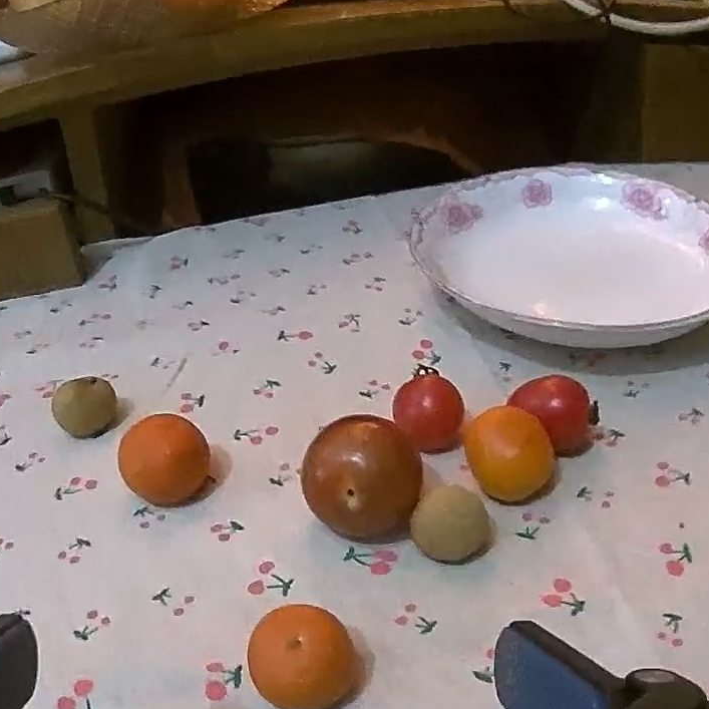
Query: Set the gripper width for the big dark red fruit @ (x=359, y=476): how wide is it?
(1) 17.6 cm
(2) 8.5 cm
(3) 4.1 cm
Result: (3) 4.1 cm
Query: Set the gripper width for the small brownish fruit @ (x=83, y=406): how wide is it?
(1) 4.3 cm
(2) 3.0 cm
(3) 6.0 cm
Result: (2) 3.0 cm
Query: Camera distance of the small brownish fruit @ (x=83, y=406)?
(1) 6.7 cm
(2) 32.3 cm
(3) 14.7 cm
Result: (2) 32.3 cm
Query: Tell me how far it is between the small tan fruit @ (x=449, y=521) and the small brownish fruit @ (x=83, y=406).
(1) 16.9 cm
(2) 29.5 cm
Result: (1) 16.9 cm
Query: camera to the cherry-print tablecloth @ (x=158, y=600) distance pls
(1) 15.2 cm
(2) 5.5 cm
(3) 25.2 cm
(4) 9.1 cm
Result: (3) 25.2 cm
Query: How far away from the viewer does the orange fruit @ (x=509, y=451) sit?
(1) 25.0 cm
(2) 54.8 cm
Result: (1) 25.0 cm
